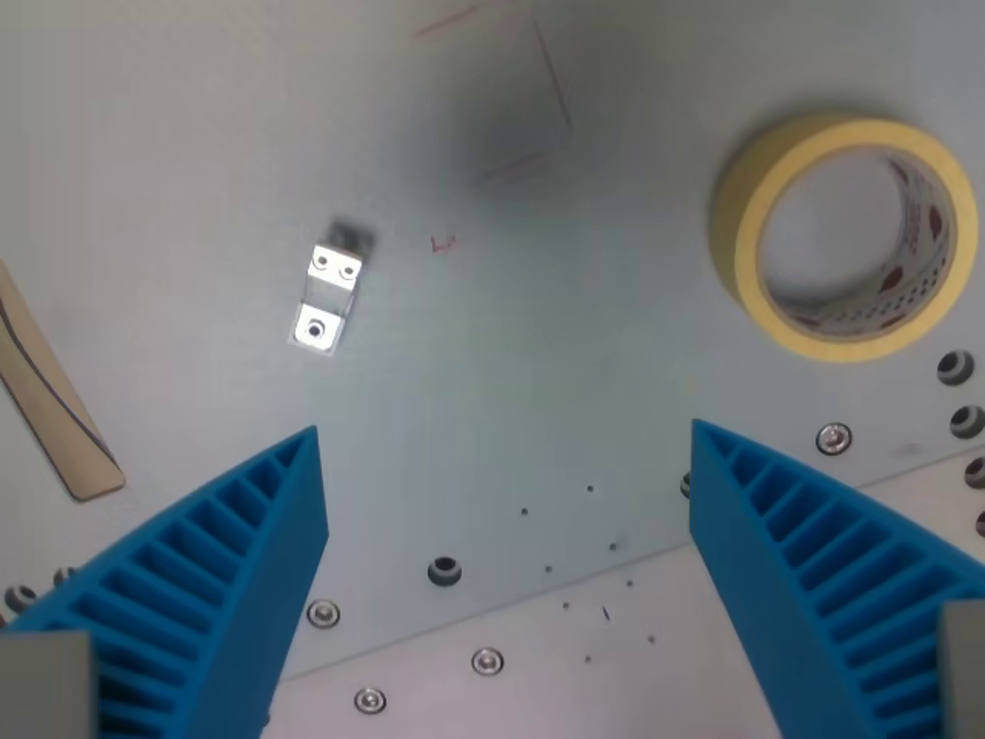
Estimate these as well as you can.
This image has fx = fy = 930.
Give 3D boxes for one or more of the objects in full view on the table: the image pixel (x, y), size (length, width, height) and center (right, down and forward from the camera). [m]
1. yellow masking tape roll: [931, 264], [0.098, 0.096, 0.051], [0.146, -0.058, 0.402] m
2. small metal bracket: [333, 273], [0.051, 0.022, 0.030], [-0.074, -0.034, 0.420] m

